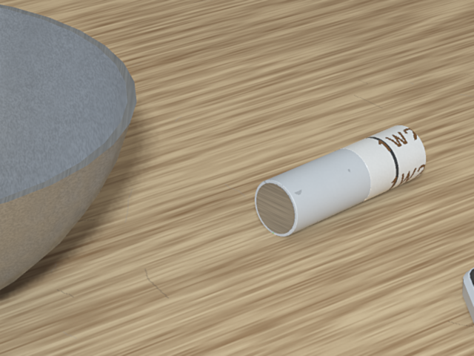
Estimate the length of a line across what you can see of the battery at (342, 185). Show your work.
Actual size ≈ 2.1 cm
Edges: (328, 153), (352, 206)
Size in the image = √((352 − 328)² + (206 − 153)²) = 58 px
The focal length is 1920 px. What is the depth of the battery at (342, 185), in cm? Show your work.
Depth = focal length × actual size ÷ size in the image = 1920 × 2.1 ÷ 58 = 69.5 cm
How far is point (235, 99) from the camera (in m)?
0.79
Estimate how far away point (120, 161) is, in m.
0.73
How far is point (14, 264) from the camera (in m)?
0.58
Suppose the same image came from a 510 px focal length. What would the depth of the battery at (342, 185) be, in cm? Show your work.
Depth = focal length × actual size ÷ size in the image = 510 × 2.1 ÷ 58 = 18.5 cm
